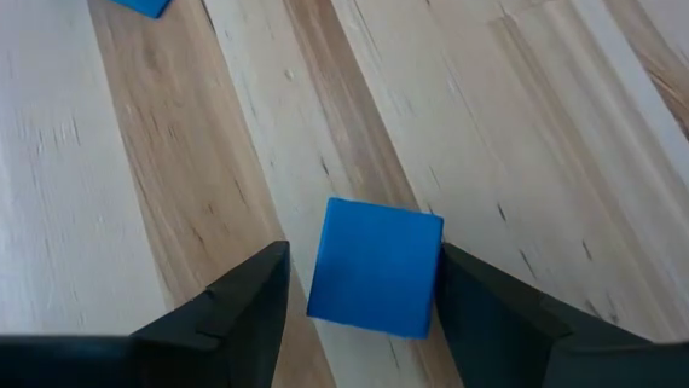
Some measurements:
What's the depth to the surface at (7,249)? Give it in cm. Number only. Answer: 13.4
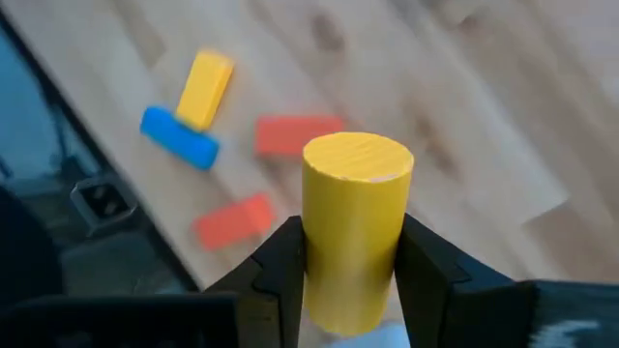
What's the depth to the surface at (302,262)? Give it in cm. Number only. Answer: 9.4
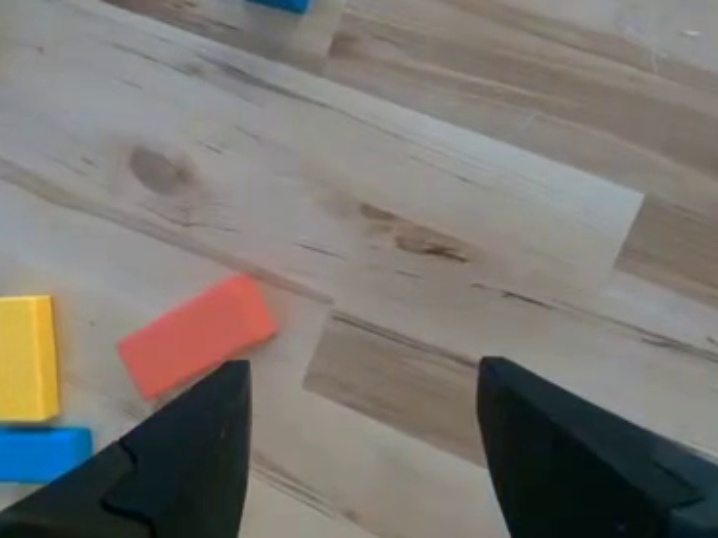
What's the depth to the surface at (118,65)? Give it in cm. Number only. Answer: 29.1
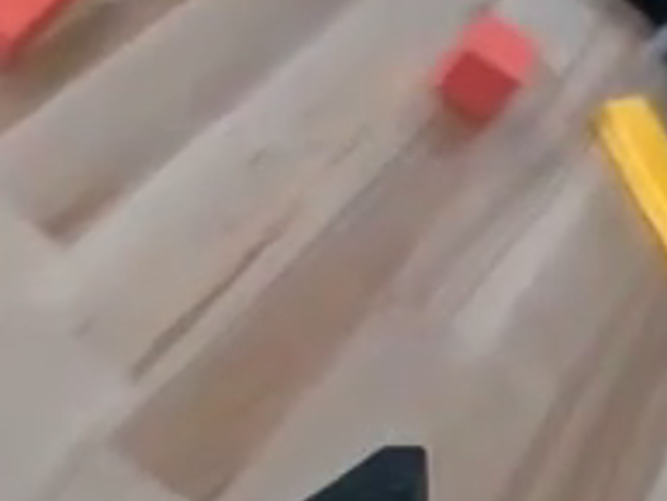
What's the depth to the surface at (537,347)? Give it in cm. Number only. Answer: 44.6
